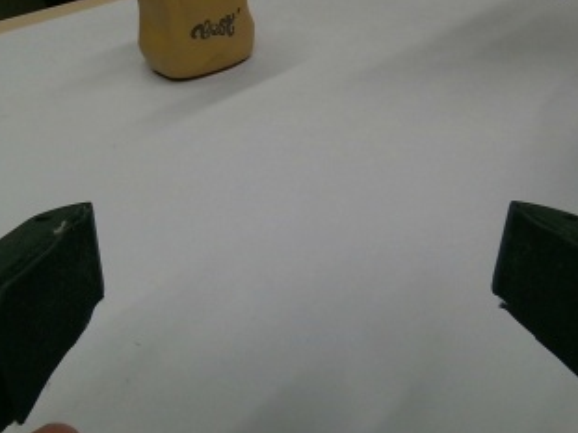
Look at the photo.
Query: I'd like the distance from the camera to the spot at (244, 391). Use inches.
Result: about 5.3 inches
Query: Which lies at a shorter distance from the camera: the spot at (145, 73) or the spot at (298, 116)?
Result: the spot at (298, 116)
Query: How far does the camera sit from the spot at (170, 116) (inches)?
Result: about 9.8 inches
Query: please estimate depth for the spot at (222, 47)
Use inches.
Result: about 10.9 inches
